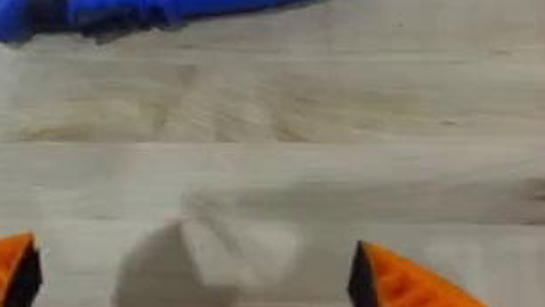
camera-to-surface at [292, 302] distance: 37 cm
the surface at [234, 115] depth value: 38 cm
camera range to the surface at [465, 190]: 38 cm
